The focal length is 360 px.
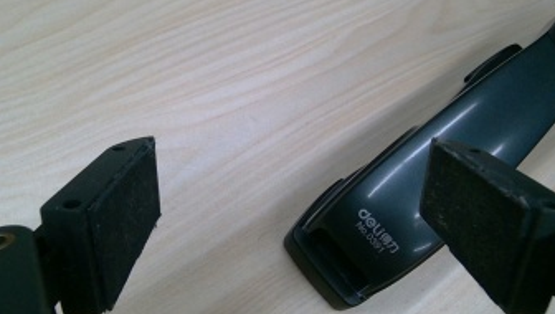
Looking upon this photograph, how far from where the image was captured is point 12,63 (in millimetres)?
193

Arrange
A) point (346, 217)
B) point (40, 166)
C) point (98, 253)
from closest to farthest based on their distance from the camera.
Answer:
point (98, 253), point (346, 217), point (40, 166)

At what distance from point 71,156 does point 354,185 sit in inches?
5.52

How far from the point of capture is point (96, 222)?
70 mm

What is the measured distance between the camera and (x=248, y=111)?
21.0 centimetres

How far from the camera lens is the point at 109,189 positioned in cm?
7.6

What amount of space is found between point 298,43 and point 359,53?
0.043 meters

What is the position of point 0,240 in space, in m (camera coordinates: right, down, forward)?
(-0.052, 0.016, 0.065)

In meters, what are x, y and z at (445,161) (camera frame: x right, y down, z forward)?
(0.045, 0.001, 0.097)

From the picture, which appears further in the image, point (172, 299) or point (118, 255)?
point (172, 299)

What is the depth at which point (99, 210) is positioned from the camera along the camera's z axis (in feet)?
0.235

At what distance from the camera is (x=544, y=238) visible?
0.071m

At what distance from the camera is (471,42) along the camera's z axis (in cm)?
27.6

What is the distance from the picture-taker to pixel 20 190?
0.166 meters

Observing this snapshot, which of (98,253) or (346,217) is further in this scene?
(346,217)

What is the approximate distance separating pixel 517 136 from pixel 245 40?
0.531 ft

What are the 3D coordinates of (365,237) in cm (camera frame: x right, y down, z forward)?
(3.7, 3.3, 15.0)

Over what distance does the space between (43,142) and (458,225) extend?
0.188 metres

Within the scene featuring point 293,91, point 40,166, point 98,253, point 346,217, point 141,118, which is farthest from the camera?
point 293,91

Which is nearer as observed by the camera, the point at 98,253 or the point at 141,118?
the point at 98,253

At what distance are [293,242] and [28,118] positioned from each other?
0.151m

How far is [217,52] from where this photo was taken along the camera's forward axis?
22.4 cm

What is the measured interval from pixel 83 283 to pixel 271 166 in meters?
0.133
